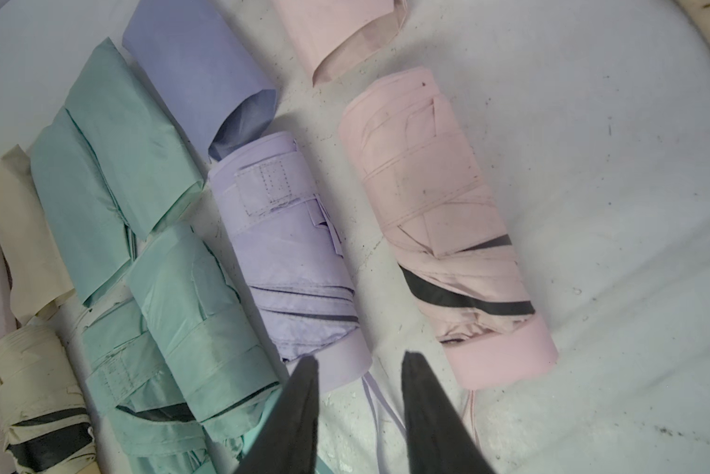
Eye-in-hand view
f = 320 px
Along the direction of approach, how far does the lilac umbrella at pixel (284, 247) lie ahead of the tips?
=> approximately 4.0 inches
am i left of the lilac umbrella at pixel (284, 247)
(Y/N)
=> N
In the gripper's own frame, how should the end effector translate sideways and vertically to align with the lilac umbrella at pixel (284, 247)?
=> 1.9 inches to the left, 1.1 inches down
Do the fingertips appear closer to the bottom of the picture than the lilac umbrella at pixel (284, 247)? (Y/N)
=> Y
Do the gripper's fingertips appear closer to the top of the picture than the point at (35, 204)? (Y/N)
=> N
